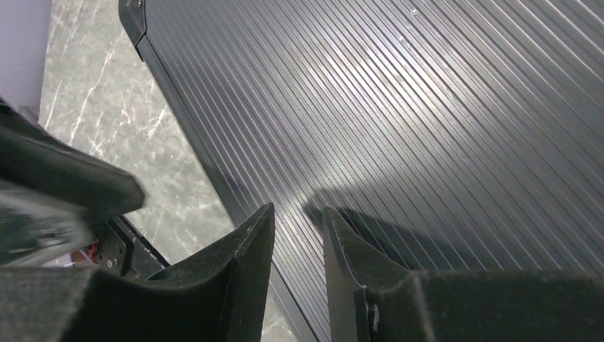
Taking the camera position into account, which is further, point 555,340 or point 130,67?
point 130,67

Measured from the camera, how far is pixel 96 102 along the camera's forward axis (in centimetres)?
46.4

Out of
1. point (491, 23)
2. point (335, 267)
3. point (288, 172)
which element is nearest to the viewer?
point (335, 267)

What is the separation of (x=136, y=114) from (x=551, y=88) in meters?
0.417

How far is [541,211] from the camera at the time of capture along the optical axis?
10.6cm

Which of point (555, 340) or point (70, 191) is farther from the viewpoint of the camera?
point (70, 191)

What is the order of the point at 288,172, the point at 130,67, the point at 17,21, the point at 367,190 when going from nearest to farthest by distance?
the point at 367,190, the point at 288,172, the point at 130,67, the point at 17,21

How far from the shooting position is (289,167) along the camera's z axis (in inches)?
6.37

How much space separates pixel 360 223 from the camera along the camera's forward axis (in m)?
0.143

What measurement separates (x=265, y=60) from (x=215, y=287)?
0.416 feet

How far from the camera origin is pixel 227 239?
4.05 inches

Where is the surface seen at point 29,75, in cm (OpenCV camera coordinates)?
(-47.4, -16.7, 59.4)

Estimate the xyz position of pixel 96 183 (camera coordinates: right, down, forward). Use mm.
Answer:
(-86, 5, 142)

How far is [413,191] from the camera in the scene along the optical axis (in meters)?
0.129

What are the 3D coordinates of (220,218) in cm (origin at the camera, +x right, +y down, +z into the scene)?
(-8.2, 4.8, 33.9)

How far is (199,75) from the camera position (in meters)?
0.193

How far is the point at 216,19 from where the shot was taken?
0.596 ft

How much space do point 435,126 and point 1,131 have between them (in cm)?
17.9

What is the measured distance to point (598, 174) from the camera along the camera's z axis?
3.84 inches

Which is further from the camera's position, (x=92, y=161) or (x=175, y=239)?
(x=175, y=239)

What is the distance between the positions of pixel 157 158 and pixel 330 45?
0.308 m

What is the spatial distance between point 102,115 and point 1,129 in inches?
13.60
